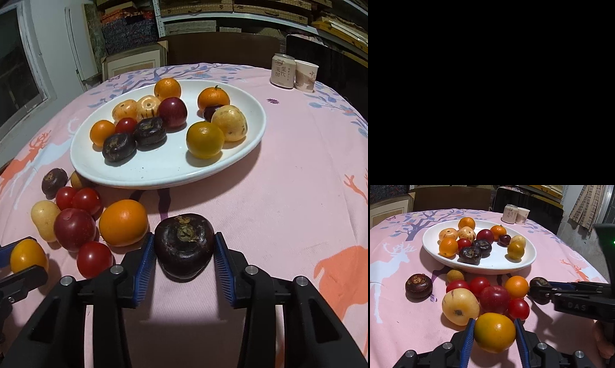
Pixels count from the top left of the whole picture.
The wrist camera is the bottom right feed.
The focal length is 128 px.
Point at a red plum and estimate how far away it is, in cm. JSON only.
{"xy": [494, 299], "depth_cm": 14.5}
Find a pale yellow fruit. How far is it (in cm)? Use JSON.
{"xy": [460, 306], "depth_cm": 12.8}
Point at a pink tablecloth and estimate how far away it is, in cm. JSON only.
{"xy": [393, 330], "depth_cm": 11.0}
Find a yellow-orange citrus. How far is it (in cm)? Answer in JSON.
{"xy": [495, 335], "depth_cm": 10.0}
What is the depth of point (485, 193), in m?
1.079
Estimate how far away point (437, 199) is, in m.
0.961
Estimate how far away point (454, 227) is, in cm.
31.2
